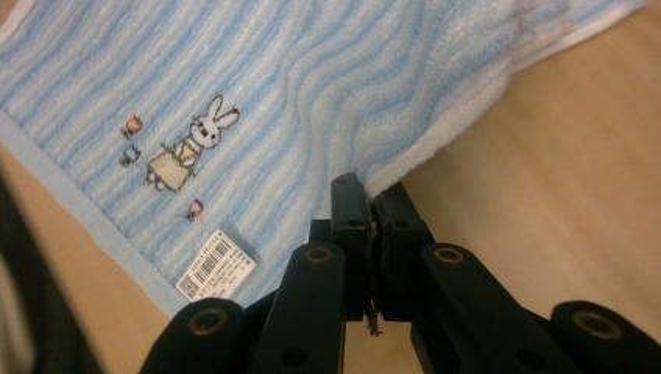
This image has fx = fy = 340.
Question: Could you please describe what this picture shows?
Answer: A black robotic gripper is pinching the edge of a blue and white striped towel that has an embroidered rabbit and a barcode sticker on it.

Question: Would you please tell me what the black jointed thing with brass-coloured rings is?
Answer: A robotic gripper

Question: Say the depth of the stitched rabbit at x=190, y=144. Roughly is fine.
Answer: It's roughly 19cm from the lens.

Question: Compute the depth of the surface at x=245, y=105 in camera coordinates. Roughly is fine.
Answer: Estimated at 19cm.

Question: How far apart, point to point, are the surface at x=245, y=105 and the barcode label at x=215, y=264? Roughly is fine.
Answer: Approximately 9cm.

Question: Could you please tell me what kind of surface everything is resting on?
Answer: It is resting on a plain tan or light brown surface.

Question: Where along the depth axis is the barcode label at x=215, y=264, counting from the camera? Roughly is fine.
Answer: 18cm, roughly.

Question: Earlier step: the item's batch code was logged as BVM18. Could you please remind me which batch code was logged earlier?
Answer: The batch code logged earlier was BVM18.

